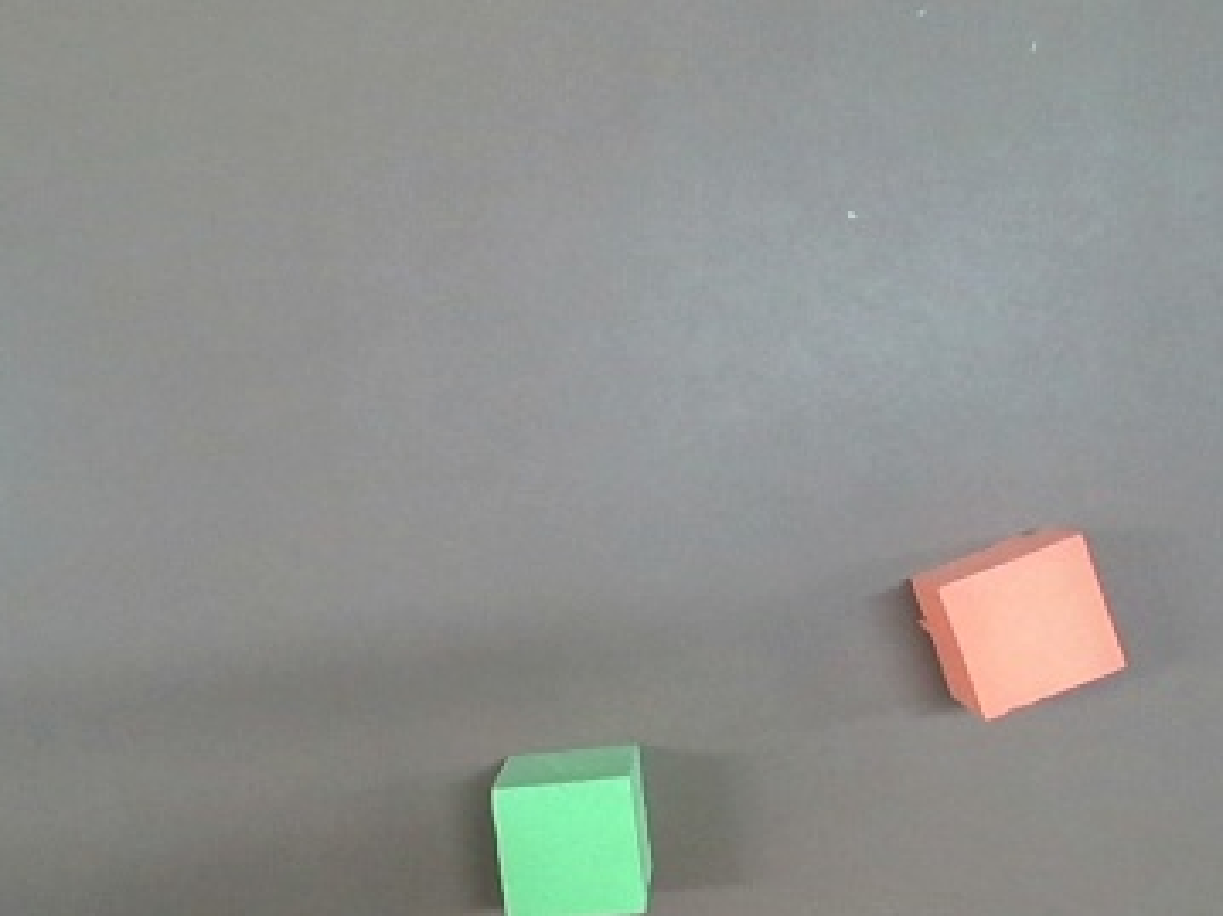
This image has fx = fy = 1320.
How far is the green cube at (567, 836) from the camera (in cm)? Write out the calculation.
Actual size ~ 6.4 cm
Opposite edges: (496, 844), (649, 828)
Size in pixels = sqrt((649 - 496)**2 + (844 - 828)**2) = 154 px
Depth = focal length * actual size / size in pixels = 1320 * 6.4 / 154 = 54.9 cm
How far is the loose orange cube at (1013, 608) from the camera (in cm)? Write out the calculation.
Actual size ~ 6.5 cm
Opposite edges: (991, 549), (1047, 698)
Size in pixels = sqrt((1047 - 991)**2 + (698 - 549)**2) = 159 px
Depth = focal length * actual size / size in pixels = 1320 * 6.5 / 159 = 54.0 cm
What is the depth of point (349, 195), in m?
0.569
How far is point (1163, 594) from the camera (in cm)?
58.7
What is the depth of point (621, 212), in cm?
56.8
